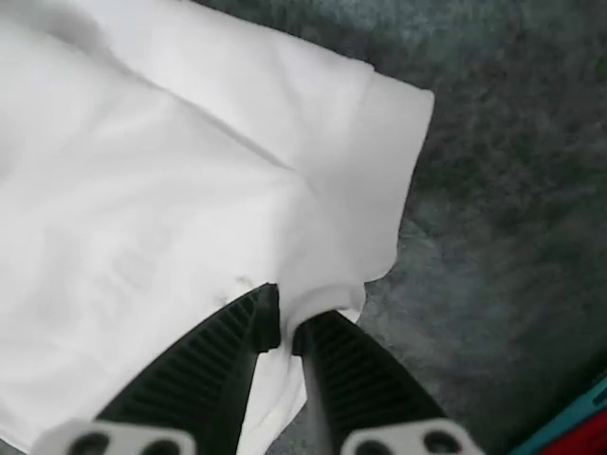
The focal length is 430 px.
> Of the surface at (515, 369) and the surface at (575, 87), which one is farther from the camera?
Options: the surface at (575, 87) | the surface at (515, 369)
the surface at (515, 369)
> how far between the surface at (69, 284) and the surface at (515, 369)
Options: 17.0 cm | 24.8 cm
17.0 cm
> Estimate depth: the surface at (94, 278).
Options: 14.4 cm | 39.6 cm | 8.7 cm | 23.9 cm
14.4 cm
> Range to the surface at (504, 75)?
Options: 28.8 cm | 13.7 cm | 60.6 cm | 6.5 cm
13.7 cm
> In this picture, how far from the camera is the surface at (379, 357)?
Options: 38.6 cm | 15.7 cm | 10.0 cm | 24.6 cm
10.0 cm
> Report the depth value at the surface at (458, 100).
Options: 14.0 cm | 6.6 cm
14.0 cm
